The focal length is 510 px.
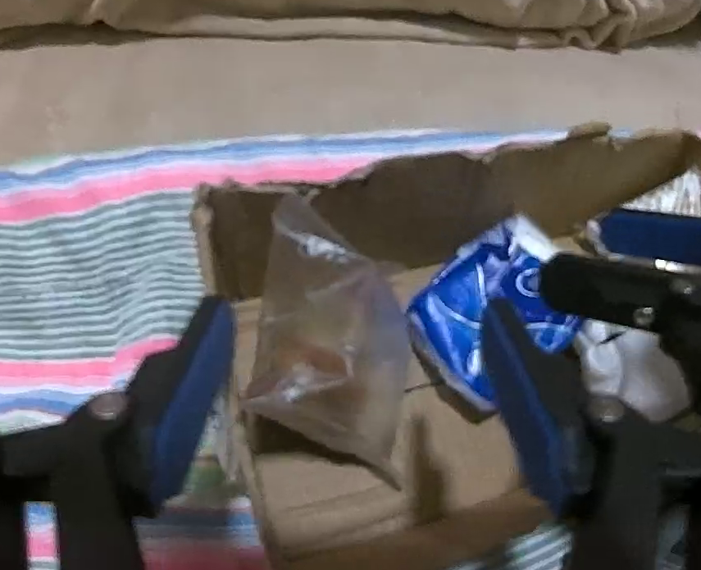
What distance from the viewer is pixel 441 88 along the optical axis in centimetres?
33.9

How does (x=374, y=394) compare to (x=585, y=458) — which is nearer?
(x=585, y=458)

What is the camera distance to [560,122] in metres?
0.344

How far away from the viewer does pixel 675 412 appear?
0.156m

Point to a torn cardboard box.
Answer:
(437, 548)

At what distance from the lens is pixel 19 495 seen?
0.070m

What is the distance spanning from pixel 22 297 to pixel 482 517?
21.0cm

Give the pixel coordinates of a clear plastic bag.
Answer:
(322, 349)

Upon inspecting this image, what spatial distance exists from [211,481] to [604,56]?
1.588ft

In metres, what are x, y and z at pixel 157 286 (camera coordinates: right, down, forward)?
(-0.079, 0.003, 0.199)

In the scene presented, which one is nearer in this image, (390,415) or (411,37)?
(390,415)

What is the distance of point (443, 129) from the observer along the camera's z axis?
0.316 metres

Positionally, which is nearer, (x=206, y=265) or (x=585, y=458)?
(x=585, y=458)

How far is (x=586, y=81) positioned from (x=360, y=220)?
32.2cm

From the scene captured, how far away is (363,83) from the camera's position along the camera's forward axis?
327 millimetres

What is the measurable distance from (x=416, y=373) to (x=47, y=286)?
0.542ft

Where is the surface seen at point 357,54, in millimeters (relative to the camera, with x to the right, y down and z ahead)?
(5, -167, 341)

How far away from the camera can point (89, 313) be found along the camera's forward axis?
0.202m

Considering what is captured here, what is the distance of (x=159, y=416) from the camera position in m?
0.081
